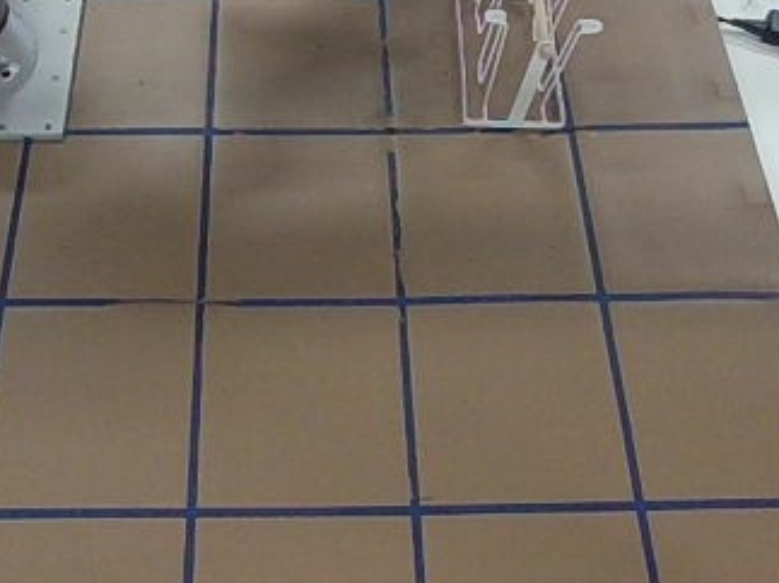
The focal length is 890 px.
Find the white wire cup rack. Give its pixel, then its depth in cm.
(507, 75), 120.2 cm
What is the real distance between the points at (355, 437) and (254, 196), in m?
0.326
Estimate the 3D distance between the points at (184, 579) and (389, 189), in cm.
51.3
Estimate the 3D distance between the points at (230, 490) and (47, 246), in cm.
37.3
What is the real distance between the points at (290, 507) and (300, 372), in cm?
14.7
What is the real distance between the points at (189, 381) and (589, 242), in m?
0.513
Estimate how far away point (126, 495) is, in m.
0.954
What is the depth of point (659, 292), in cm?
105.8
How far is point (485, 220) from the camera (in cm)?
111.3
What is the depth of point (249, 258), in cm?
109.0
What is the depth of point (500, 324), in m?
1.046
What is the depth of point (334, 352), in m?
1.031
